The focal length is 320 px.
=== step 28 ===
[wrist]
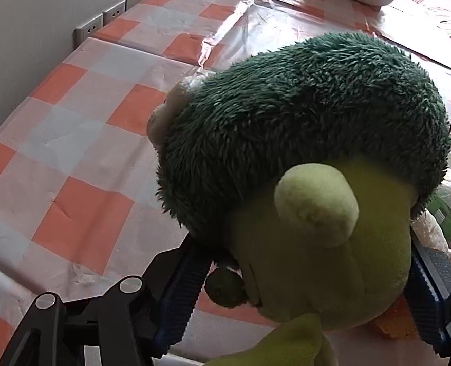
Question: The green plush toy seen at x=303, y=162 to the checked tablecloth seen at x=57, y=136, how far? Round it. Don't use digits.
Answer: Nine inches.

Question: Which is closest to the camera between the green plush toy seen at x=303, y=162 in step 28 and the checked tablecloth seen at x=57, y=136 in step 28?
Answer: The green plush toy.

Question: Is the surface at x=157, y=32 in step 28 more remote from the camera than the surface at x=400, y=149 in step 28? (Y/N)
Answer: Y.

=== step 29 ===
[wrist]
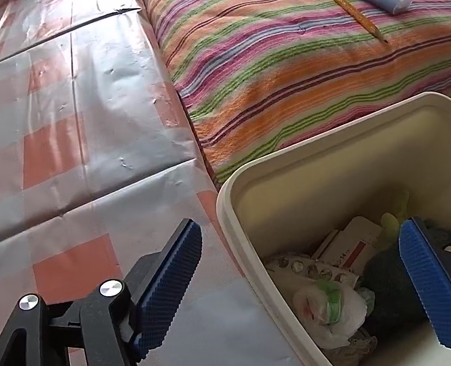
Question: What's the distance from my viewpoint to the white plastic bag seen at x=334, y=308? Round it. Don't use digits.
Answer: Seven inches.

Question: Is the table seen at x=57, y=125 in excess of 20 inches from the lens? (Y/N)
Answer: N.

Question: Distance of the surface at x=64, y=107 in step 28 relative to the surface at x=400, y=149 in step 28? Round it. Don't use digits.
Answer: Ten inches.

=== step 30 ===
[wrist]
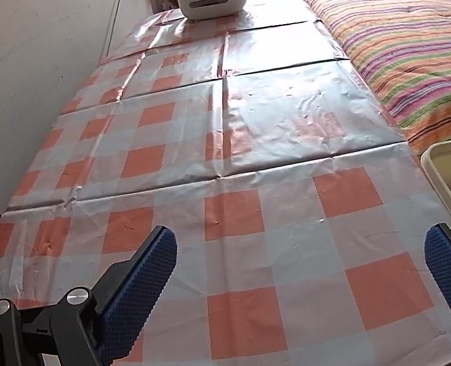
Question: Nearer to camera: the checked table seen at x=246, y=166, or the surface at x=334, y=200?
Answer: The surface at x=334, y=200.

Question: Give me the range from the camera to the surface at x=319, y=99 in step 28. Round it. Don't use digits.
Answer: Three inches.

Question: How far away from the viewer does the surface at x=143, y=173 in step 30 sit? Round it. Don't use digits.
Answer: Fifteen inches.

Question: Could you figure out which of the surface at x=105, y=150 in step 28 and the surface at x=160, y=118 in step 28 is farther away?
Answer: The surface at x=105, y=150 in step 28.

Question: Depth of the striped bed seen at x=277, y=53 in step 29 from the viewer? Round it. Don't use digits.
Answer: Ten inches.

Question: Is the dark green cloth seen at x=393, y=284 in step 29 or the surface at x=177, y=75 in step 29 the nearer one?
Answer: The dark green cloth seen at x=393, y=284 in step 29.

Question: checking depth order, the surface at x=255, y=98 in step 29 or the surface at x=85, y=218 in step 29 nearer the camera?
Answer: The surface at x=85, y=218 in step 29.

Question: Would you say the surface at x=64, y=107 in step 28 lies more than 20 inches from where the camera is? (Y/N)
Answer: N.

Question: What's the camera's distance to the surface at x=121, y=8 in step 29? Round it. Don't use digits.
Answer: Thirteen inches.

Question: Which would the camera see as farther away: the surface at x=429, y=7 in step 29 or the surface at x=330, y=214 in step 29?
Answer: The surface at x=429, y=7 in step 29.

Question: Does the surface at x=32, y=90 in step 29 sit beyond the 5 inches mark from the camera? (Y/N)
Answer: Y.

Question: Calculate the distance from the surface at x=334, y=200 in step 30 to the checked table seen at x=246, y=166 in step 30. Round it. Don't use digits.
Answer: Four inches.

